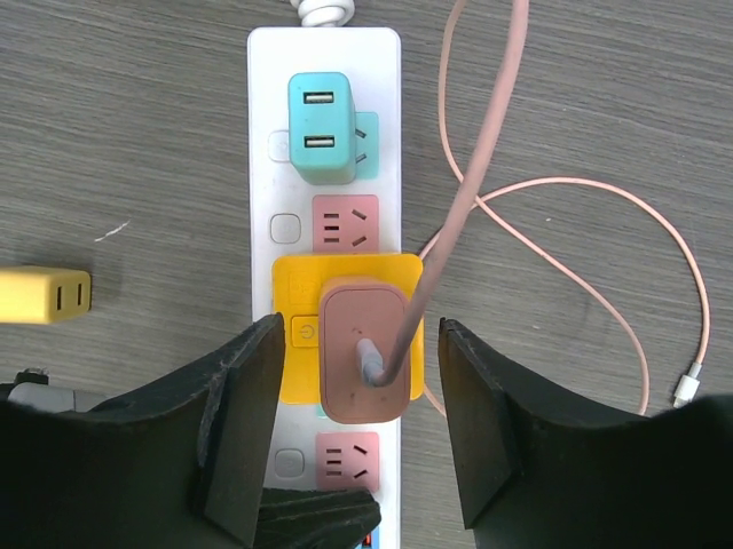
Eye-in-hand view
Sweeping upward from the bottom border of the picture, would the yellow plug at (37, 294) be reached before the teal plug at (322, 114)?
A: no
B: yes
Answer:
B
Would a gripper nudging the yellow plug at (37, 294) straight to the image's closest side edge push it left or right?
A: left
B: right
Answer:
A
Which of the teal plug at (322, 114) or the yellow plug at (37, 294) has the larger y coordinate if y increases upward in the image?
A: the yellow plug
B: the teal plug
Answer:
B
